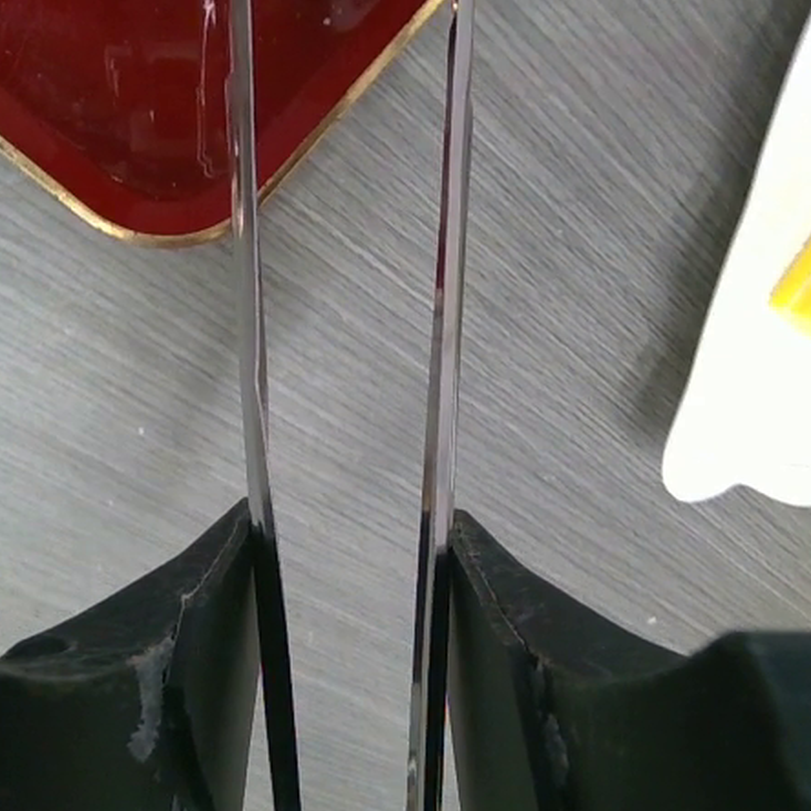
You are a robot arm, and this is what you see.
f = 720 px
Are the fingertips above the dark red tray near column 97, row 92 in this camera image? no
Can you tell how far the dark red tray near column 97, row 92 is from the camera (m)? 0.171
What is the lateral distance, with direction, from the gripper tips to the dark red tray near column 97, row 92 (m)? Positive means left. 0.062
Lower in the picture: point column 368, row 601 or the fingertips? point column 368, row 601
